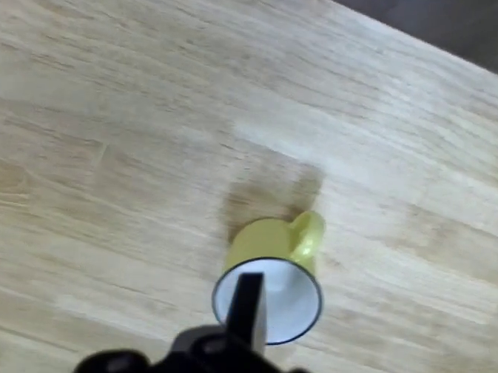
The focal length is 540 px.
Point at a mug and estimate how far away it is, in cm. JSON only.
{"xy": [274, 247], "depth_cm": 47.7}
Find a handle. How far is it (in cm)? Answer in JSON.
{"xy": [307, 227], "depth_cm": 47.8}
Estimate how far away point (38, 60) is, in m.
0.459
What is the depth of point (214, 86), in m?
0.473
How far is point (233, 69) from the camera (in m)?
0.467
